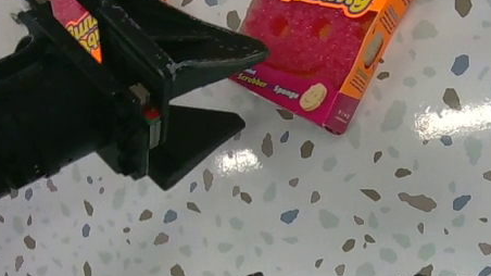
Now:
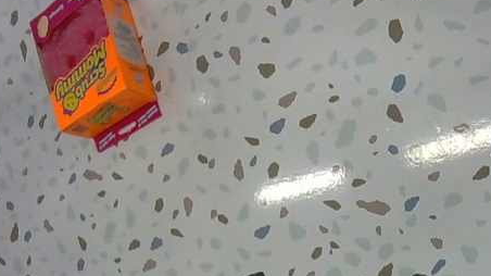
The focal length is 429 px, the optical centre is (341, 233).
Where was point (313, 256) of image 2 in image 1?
[344, 248]
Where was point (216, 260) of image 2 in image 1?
[236, 241]
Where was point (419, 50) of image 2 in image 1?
[489, 28]
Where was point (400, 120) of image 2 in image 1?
[457, 107]
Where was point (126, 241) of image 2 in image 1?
[137, 211]
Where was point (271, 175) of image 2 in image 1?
[303, 155]
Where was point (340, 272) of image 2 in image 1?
[373, 268]
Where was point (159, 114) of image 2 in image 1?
hidden
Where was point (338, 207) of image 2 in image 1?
[377, 197]
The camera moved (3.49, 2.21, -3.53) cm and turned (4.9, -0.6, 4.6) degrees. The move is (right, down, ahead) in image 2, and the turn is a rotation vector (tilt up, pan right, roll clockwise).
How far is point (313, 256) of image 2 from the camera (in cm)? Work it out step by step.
In image 1: (344, 248)
Lens distortion: small
Without the rotation = (344, 248) rotated by (-4.9, 0.6, -4.6) degrees = (351, 284)
Parallax in x = 351 - 313 = 38 px
Pixels from centre = 351 - 341 = 10 px
Depth = (focal length · move right - pixels from centre · move ahead) / parallax = (429 · 3.49 - 10 · (-3.53)) / 38 = (1497.21 - (-35.3)) / 38 = 1532.51 / 38 = 40.3 cm
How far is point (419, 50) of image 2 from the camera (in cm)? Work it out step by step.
In image 1: (489, 28)
Lens distortion: small
Without the rotation = (489, 28) rotated by (-4.9, 0.6, -4.6) degrees = (474, 60)
Parallax in x = 474 - 419 = 55 px
Pixels from centre = 474 - 341 = 133 px
Depth = (focal length · move right - pixels from centre · move ahead) / parallax = (429 · 3.49 - 133 · (-3.53)) / 55 = (1497.21 - (-469.49)) / 55 = 1966.7 / 55 = 35.8 cm
